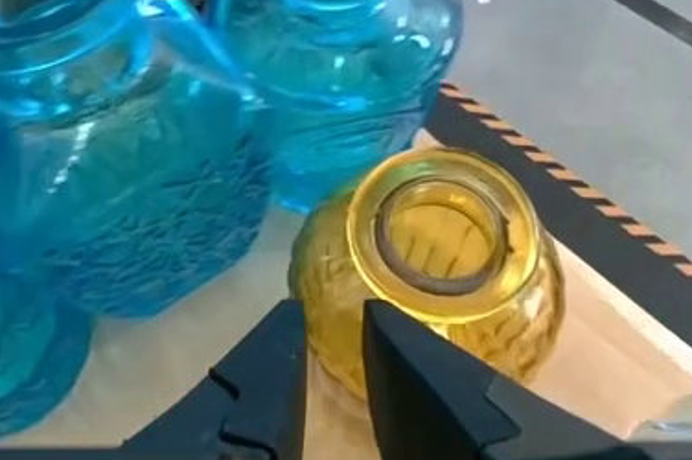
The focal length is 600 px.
Does the yellow vase at <427, 240> lie closer than 0.07 meters to the tips of the claw?
Yes.
Distance of the big teal vase at <87, 91> from the gripper fingertips?
Roughly 0.066 meters.
